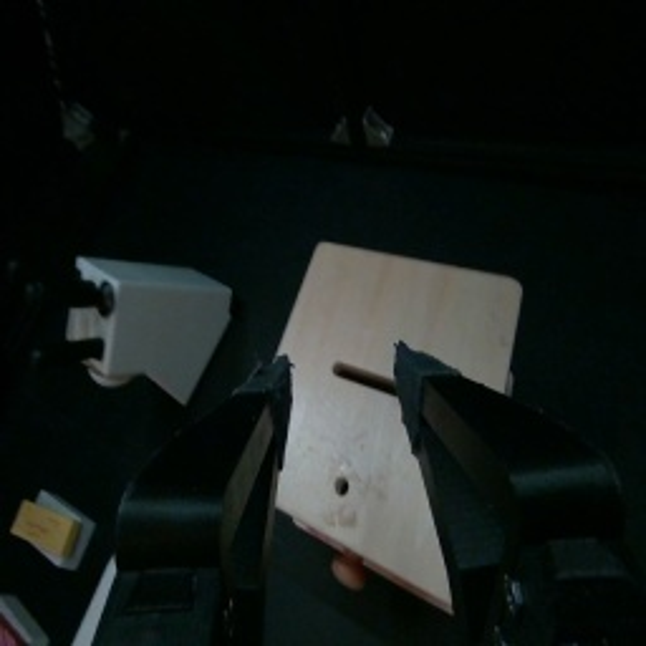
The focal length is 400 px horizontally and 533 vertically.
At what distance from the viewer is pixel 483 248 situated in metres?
0.384

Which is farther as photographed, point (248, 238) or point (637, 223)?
point (248, 238)

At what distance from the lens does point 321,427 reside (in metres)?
0.252

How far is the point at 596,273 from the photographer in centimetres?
33.7

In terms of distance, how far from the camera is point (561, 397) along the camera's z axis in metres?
0.310

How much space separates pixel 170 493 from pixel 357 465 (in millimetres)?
172

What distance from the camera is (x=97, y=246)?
630 millimetres

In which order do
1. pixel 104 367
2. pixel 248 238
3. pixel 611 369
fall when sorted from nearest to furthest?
pixel 611 369
pixel 104 367
pixel 248 238

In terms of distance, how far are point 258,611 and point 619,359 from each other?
32.4cm

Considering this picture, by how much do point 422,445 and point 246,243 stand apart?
1.355 ft

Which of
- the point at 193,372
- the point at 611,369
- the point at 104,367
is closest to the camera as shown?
the point at 611,369

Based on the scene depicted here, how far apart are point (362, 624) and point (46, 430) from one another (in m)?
0.429

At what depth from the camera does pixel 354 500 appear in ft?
0.749

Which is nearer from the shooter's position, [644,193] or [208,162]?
[644,193]

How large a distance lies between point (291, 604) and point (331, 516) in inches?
4.91

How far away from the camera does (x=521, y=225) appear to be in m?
0.380

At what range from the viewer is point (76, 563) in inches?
15.54

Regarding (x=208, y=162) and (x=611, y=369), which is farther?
(x=208, y=162)

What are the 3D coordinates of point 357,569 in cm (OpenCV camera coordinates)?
(2.3, 12.0, 25.9)

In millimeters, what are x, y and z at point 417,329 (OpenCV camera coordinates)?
(62, 2, 259)

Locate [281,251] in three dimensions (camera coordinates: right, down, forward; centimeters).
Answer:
(-4.9, -6.6, 47.5)

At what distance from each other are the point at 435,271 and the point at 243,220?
0.318m

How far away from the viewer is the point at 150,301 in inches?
14.51
